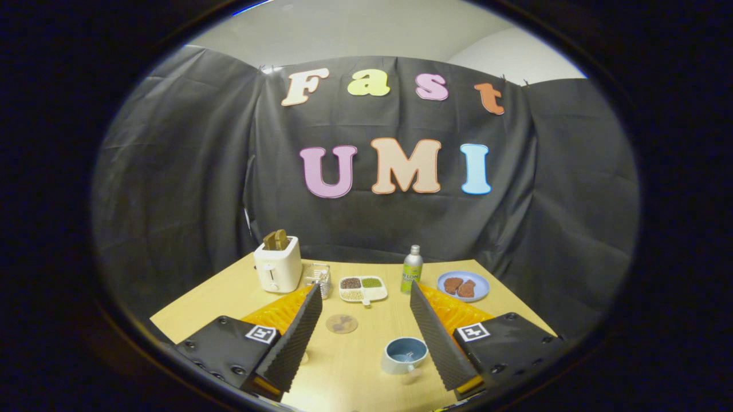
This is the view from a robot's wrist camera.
The spot at [464, 282] closer than the spot at [486, 213]? True or false?

True

distance the spot at [456, 153] and the spot at [464, 282]
Use centimetres.

68

Please tell me the depth of the spot at [371, 149] as seen from the camera. Use centimetres.

84

From the camera, how far is the spot at [368, 143] (centimetres)?

83

